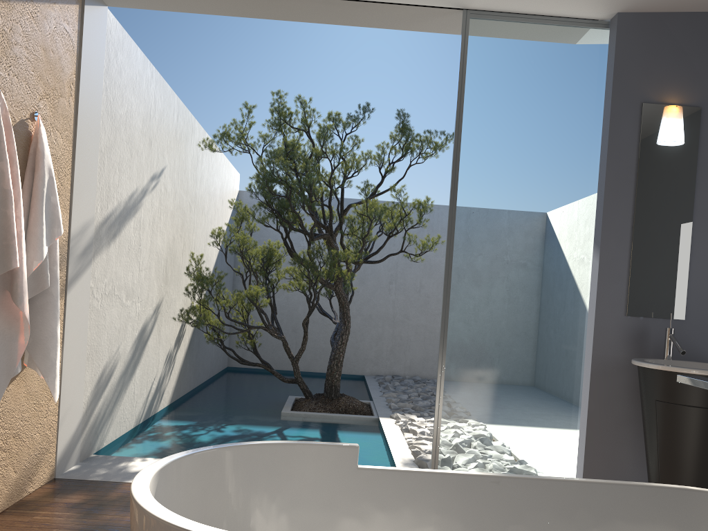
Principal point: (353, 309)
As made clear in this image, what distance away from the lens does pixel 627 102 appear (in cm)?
364

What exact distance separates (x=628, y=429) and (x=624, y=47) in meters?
2.28

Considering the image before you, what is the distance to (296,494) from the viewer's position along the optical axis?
2.04 meters

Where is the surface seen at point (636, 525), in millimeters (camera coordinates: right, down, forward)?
(961, 735, 2082)

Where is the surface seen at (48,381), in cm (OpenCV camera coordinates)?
(-159, 37, 318)

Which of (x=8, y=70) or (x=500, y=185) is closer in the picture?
(x=8, y=70)

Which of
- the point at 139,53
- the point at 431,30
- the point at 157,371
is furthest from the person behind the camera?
the point at 157,371

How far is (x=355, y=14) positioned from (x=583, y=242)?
2.02 meters

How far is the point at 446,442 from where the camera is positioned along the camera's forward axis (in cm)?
377

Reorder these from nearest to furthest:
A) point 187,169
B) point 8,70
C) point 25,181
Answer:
point 8,70 < point 25,181 < point 187,169

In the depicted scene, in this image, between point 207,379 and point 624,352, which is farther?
point 207,379

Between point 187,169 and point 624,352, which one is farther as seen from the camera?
point 187,169

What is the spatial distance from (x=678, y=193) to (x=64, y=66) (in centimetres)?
365

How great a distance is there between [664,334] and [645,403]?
62cm

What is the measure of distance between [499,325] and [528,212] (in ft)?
2.35

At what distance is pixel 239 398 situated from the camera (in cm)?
711

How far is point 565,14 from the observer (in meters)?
3.68

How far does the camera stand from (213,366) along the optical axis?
8442 millimetres

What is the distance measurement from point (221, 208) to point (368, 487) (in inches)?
265

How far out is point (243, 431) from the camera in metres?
5.47

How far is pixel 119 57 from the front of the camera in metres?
4.27

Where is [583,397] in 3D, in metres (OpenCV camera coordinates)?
(1.41, 0.54, 3.74)

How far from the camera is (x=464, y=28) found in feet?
12.1
